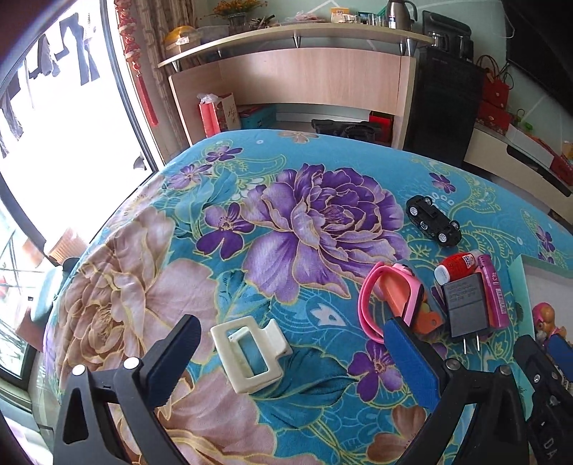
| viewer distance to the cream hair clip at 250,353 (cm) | 15.7 |
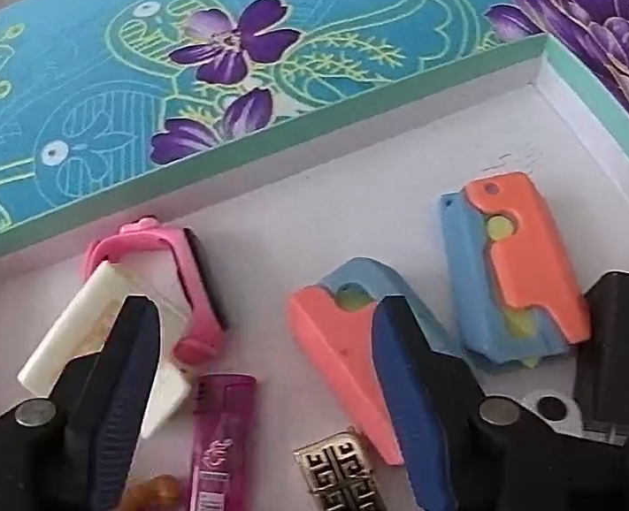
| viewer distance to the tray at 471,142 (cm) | 22.7 |
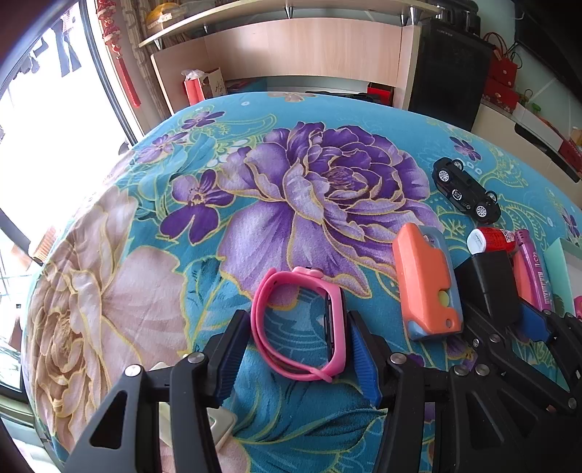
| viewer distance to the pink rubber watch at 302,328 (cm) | 11.8 |
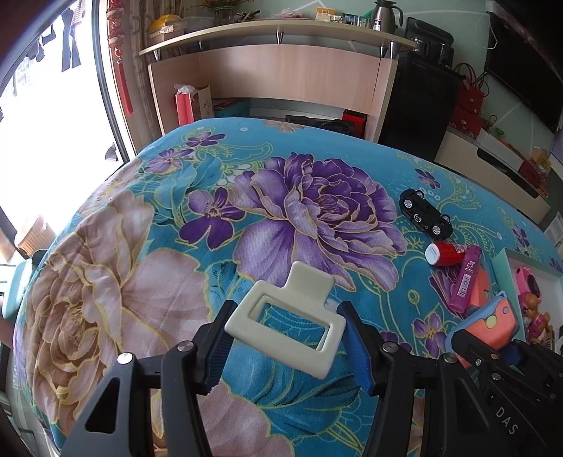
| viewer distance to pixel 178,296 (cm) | 15.4 |
